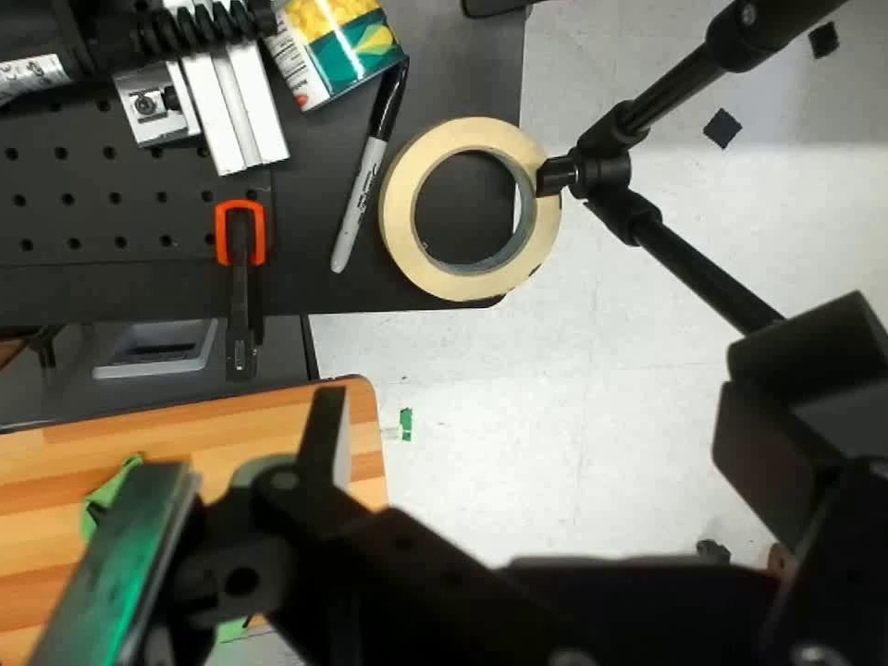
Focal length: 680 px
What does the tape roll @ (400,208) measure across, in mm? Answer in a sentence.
A grasp on the tape roll @ (400,208) requires a jaw opening of about 100 mm.
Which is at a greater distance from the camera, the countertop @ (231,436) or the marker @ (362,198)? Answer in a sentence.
Of the countertop @ (231,436) and the marker @ (362,198), the more remote from the camera is the countertop.
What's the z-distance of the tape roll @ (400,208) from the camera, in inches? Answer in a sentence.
The tape roll @ (400,208) sits 15.5 in from the camera.
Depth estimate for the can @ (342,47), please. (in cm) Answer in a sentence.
The z-distance from the camera to the can @ (342,47) is 34.5 cm.
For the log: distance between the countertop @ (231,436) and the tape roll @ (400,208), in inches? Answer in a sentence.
The direct distance between the countertop @ (231,436) and the tape roll @ (400,208) works out to 12.7 in.
